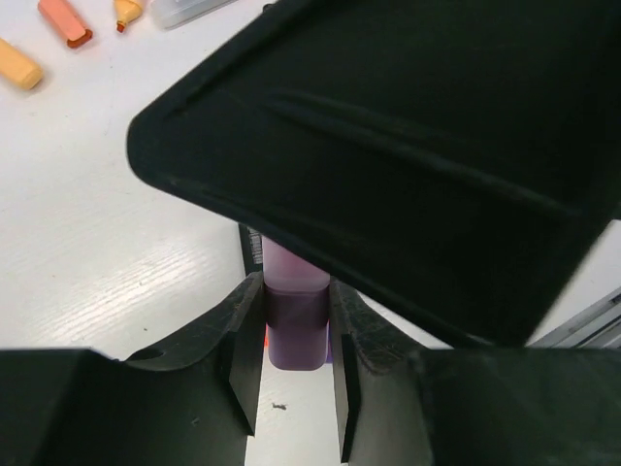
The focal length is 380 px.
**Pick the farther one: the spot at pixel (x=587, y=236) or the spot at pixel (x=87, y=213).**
the spot at pixel (x=87, y=213)

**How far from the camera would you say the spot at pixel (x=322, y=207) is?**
70 millimeters

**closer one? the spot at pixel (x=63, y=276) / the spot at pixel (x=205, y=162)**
the spot at pixel (x=205, y=162)

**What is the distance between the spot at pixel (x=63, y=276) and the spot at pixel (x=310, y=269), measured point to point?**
258 millimeters

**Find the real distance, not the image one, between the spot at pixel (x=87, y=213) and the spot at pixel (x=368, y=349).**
304 millimeters

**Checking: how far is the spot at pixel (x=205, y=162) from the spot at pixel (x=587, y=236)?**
65 millimeters

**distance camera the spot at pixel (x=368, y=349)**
76 millimeters

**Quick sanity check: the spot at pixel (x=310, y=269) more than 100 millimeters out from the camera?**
yes

